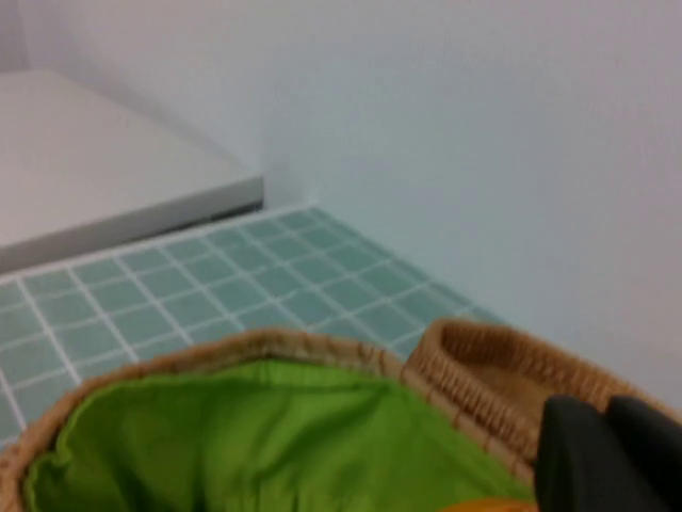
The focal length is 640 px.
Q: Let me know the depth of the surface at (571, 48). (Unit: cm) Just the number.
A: 35.7
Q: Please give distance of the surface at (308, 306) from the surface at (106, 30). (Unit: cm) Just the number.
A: 50.6
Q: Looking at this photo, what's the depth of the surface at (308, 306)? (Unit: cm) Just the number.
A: 45.3
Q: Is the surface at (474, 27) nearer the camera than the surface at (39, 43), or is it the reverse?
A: surface at (474, 27)
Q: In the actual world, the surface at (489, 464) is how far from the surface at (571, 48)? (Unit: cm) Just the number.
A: 24.7
